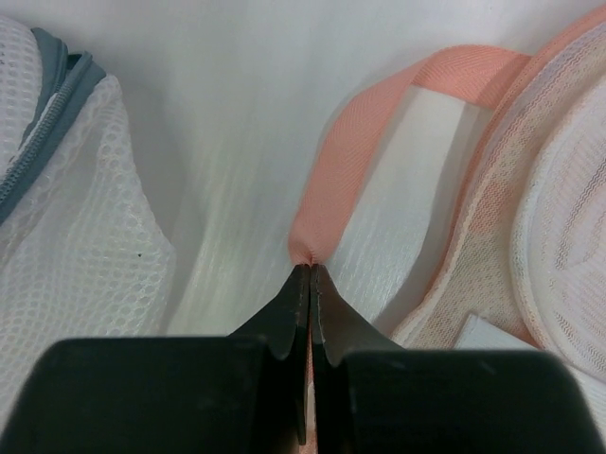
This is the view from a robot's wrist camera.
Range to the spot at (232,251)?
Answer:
5.9 inches
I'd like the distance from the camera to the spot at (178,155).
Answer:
5.7 inches
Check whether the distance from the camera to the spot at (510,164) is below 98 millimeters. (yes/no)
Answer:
no
